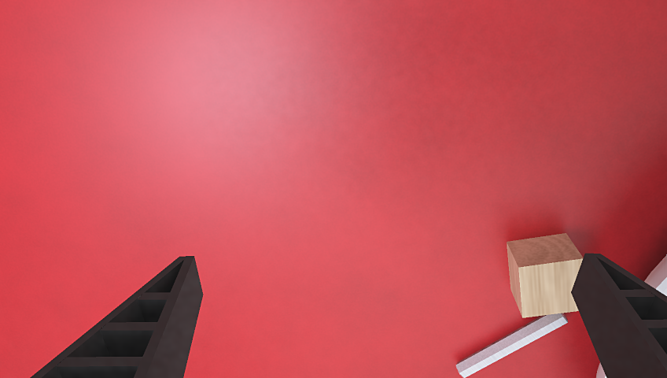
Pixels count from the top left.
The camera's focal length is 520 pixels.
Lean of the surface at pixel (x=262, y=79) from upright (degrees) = 90
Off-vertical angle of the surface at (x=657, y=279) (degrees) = 5
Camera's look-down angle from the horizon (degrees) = 65
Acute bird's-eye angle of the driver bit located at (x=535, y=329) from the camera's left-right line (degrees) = 40
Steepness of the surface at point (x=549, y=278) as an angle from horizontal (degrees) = 0
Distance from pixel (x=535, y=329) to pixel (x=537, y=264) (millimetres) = 42
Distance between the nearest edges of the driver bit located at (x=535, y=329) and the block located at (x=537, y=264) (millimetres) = 10
